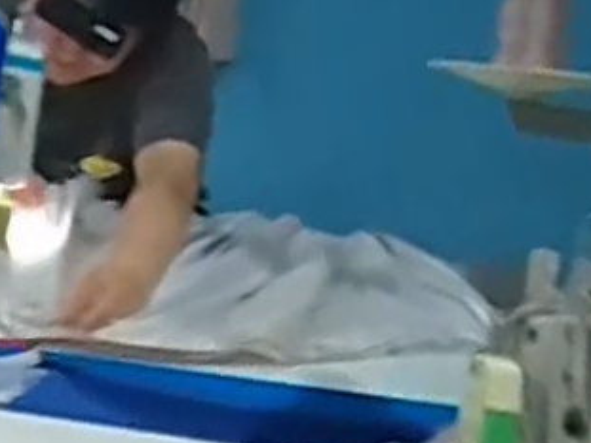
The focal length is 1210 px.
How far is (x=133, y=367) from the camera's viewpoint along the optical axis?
111.5cm

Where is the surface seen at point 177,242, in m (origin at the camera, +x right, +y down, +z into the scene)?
(-0.130, 0.023, 1.334)

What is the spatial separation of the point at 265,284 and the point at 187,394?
8.90 inches

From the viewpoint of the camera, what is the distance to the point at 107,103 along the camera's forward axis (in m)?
1.490

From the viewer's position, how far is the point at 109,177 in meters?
1.610

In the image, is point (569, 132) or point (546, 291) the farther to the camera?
point (569, 132)

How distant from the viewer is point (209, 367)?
1130 millimetres

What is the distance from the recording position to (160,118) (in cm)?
149.8

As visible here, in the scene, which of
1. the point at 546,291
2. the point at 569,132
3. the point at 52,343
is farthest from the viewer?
the point at 52,343

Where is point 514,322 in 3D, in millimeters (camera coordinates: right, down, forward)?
(90, 42, 504)

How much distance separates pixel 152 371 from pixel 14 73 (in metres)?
0.384

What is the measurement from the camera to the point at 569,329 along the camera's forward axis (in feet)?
1.548

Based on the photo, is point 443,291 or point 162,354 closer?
point 162,354

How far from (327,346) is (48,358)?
0.303 m

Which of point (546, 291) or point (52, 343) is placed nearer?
point (546, 291)

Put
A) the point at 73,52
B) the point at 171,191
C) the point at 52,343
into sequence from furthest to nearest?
the point at 73,52
the point at 171,191
the point at 52,343

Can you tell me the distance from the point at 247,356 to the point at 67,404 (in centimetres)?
17.3

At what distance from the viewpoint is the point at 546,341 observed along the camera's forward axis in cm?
48.3

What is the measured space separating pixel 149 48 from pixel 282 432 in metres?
0.547

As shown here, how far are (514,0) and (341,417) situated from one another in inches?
19.83

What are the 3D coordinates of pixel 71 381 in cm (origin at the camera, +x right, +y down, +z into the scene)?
(-20.5, 14.6, 109.9)

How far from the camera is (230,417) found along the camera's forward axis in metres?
1.140

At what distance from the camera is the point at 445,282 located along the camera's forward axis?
145.0cm
